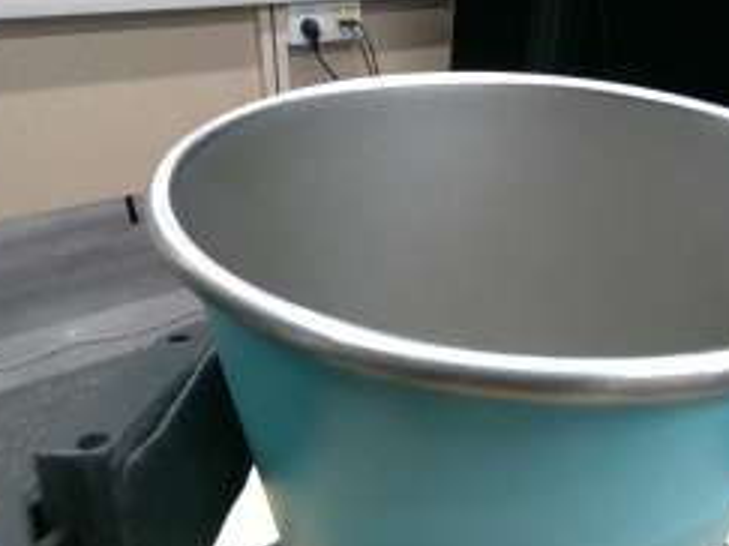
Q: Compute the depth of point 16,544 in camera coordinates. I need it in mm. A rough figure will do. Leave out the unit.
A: 61
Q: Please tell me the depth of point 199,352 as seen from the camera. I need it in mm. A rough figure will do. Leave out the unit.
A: 89
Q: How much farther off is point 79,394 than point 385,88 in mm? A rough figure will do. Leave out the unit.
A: 1273
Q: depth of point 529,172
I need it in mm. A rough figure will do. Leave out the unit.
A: 119
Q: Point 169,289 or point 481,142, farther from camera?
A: point 169,289
